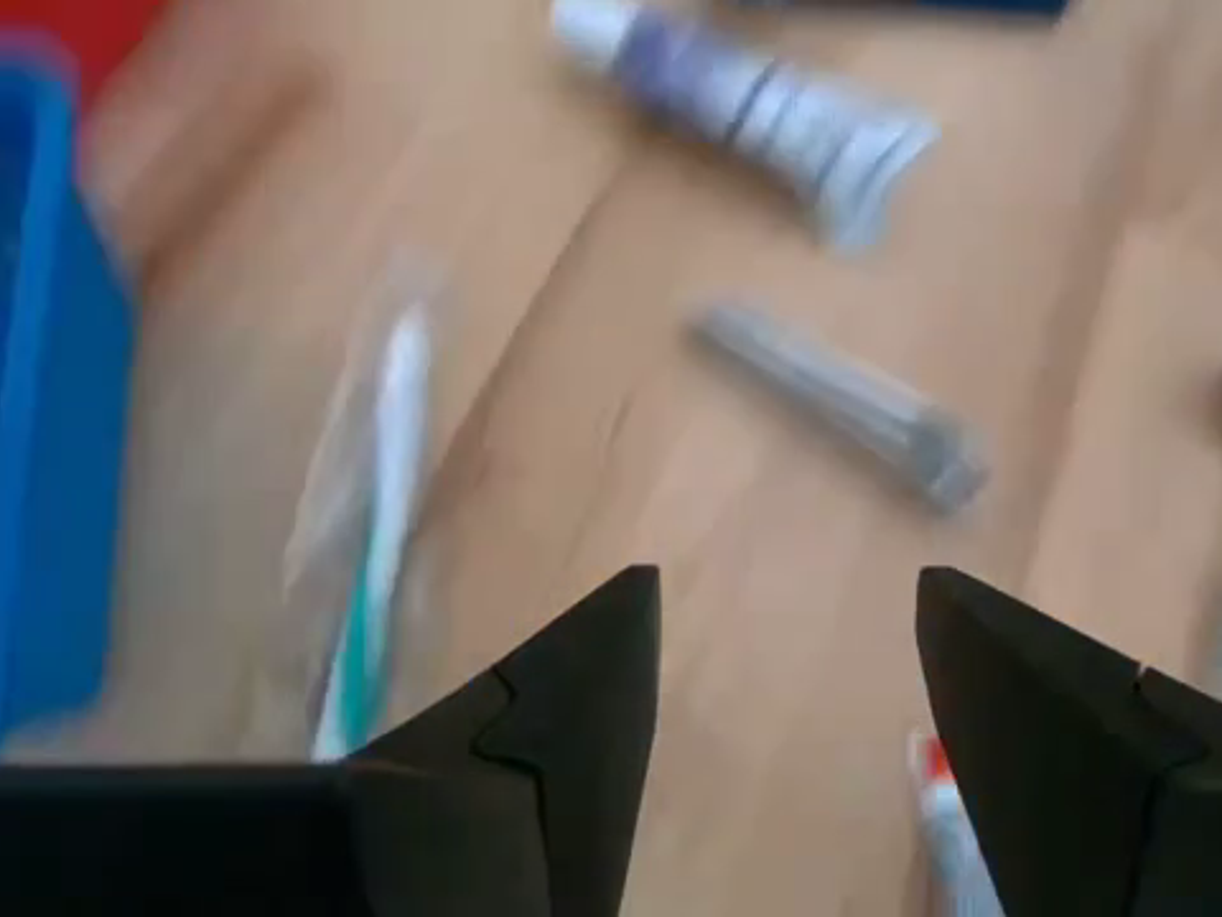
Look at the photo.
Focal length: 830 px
Which is the more distant of the blue-white toothbrush near (380, 533) and the small tube near (749, 103)? Format: JSON
Answer:
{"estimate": "small tube"}
The blue-white toothbrush near (380, 533) to the silvery sachet near (841, 406), how far? I need it in centimetres. Format: JSON
Answer:
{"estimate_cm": 10.5}
Guess the length of the silvery sachet near (841, 406). I need it in centimetres. Format: JSON
Answer:
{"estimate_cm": 7.7}
